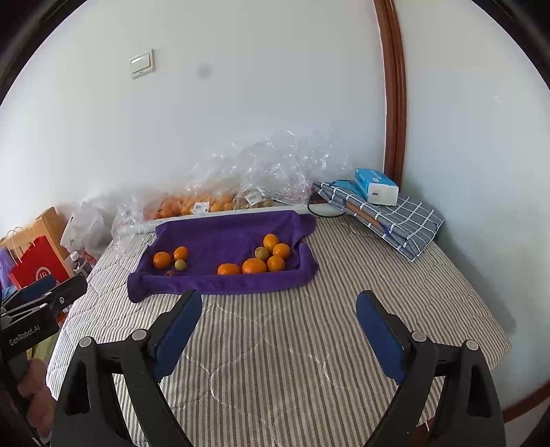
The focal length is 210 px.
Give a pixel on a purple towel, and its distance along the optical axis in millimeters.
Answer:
(226, 233), 494 millimeters

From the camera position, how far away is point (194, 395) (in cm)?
20.1

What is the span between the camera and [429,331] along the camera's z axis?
24.4 centimetres

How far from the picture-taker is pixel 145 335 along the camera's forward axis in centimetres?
6.6

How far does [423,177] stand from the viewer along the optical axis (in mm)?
528

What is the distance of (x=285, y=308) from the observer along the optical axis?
12.70 inches

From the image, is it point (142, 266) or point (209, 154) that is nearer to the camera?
point (142, 266)

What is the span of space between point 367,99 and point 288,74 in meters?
0.270

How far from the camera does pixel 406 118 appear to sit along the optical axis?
533mm

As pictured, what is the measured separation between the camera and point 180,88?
1.552 feet

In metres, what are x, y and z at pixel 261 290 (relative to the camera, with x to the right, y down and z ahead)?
(-0.029, 0.095, 0.348)

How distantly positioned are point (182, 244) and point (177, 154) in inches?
12.35

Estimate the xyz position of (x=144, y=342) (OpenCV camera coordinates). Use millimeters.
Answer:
(-53, 43, 63)

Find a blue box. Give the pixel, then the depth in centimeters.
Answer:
[376, 187], 48.7 centimeters

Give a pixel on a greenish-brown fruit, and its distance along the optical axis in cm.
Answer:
[180, 265], 39.1 cm

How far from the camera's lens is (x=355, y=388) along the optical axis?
20.1 centimetres

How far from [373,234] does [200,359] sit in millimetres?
438

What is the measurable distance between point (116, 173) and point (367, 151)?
89.6cm

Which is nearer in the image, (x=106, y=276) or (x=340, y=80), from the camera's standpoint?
(x=106, y=276)

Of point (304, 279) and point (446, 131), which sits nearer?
point (304, 279)
